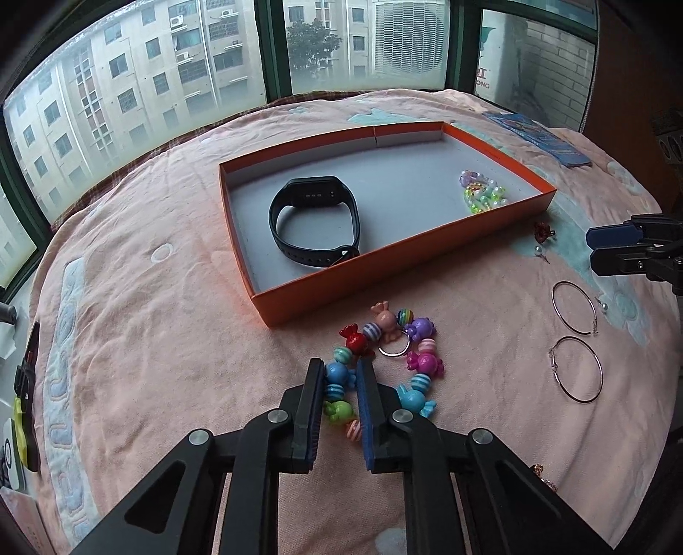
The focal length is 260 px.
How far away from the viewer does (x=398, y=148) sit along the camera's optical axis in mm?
283

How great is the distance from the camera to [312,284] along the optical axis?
13.2cm

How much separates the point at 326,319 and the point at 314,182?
0.111 meters

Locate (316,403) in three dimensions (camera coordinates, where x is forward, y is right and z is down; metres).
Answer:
(0.089, -0.010, 0.038)

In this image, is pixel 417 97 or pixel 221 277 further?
pixel 417 97

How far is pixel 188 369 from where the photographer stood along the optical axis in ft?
0.427

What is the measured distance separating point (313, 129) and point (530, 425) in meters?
0.432

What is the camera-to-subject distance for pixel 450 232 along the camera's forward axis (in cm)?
15.2

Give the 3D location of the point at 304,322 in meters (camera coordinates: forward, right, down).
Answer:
(0.146, -0.021, 0.014)

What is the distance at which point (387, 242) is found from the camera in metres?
0.182

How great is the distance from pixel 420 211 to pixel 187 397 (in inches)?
8.43

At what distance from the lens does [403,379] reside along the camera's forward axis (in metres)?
0.125

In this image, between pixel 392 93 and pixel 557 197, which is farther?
pixel 392 93

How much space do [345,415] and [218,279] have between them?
12.4cm

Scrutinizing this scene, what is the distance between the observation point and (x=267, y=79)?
38.8 centimetres

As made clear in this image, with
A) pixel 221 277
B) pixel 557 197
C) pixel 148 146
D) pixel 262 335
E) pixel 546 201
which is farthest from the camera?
pixel 148 146

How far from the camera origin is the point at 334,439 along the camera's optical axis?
0.355ft

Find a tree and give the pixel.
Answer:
(313, 41)
